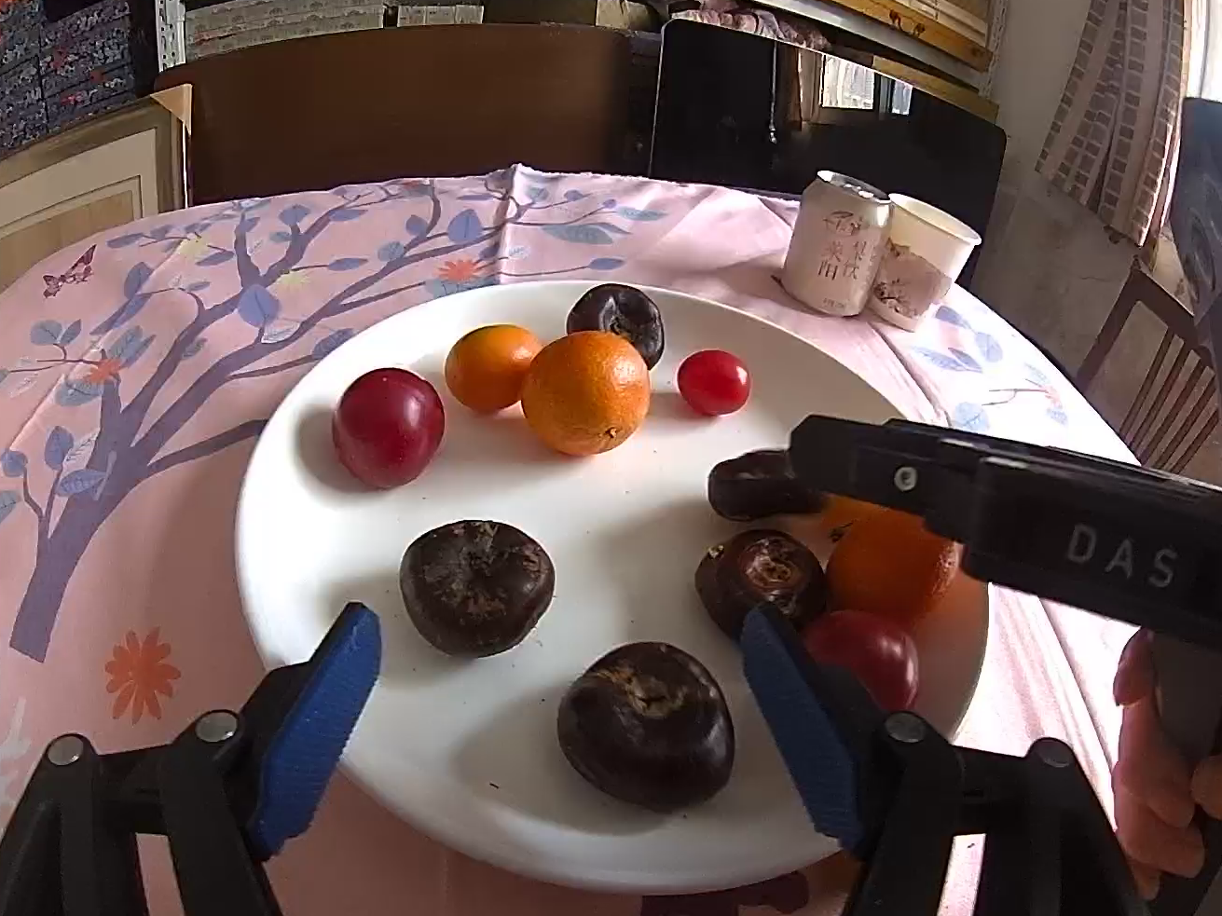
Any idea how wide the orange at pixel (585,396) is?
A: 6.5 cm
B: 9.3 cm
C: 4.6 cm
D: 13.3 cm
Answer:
C: 4.6 cm
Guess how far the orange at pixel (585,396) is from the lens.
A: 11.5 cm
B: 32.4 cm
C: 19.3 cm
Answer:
C: 19.3 cm
